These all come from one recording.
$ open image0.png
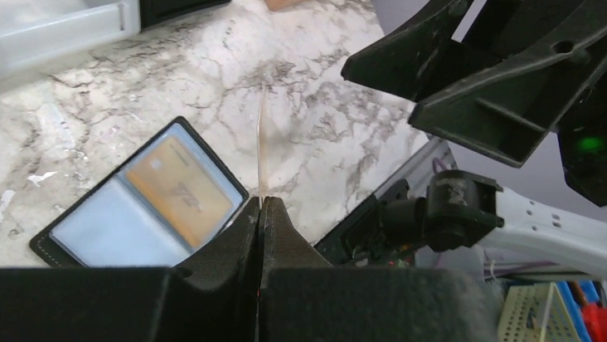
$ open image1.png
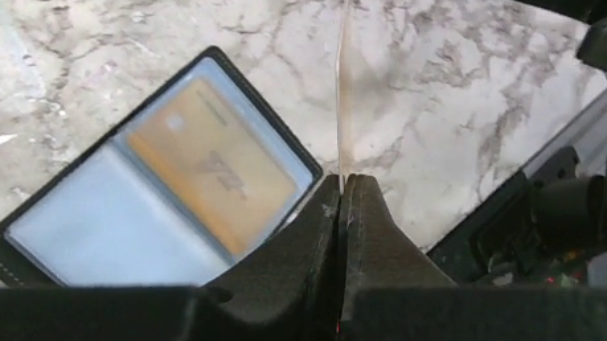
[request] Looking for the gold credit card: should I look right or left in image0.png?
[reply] left
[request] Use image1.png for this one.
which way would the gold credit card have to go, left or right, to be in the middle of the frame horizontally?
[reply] right
